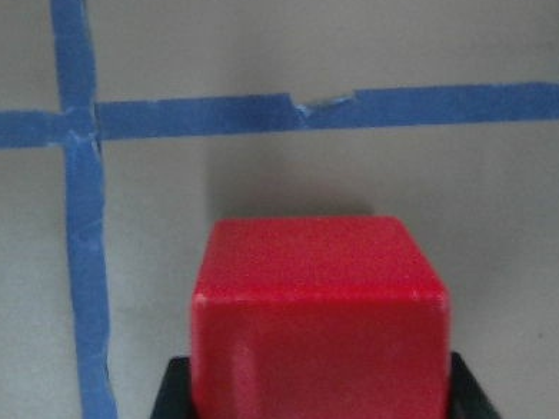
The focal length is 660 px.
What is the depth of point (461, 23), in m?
0.166
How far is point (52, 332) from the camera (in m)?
0.181
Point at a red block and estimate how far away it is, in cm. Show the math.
Location: (322, 318)
Edge pixels: (192, 355), (448, 355)
Apparent size = 448 - 192 = 256 px
True size ≈ 4.9 cm
Distance = focal length · true size / apparent size = 660 · 4.9 / 256 = 12.6 cm
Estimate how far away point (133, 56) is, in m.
0.168
